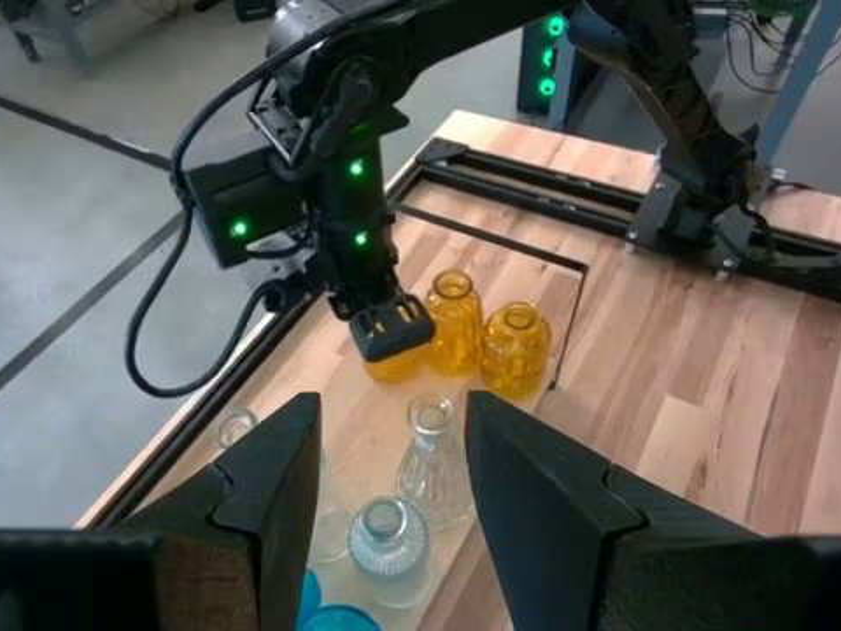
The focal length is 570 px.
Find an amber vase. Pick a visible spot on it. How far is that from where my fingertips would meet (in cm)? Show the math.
Where the fingertips would meet: at (401, 419), depth ≈ 11.0 cm
Amber vase: at (517, 332), depth ≈ 50.5 cm
Forward = object depth − fingertip depth = 50.5 − 11.0 = 39.5 cm
Right of the fingertips ≈ 14.0 cm
Down from the fingertips ≈ -0.8 cm
Total distance = √(forward² + right² + down²) = √(39.5² + 14.0² + (-0.8)²) = 41.9 cm
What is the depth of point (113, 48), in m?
3.389
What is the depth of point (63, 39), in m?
3.111
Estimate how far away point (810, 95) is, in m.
2.143
